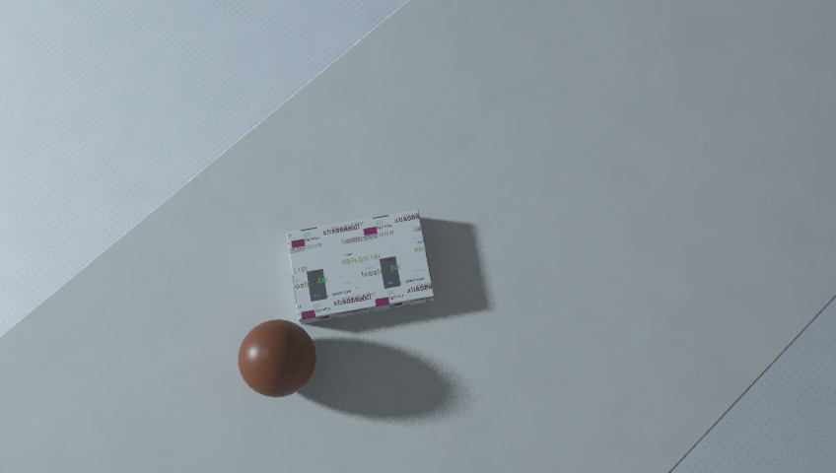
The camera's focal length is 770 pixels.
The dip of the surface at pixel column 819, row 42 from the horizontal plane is 0 degrees.
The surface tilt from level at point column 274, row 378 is 39 degrees.
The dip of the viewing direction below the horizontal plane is 75 degrees.
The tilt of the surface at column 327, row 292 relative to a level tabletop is 0 degrees.
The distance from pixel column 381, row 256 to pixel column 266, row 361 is 14.1 cm.
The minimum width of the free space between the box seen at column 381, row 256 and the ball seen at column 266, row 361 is 0.6 cm.
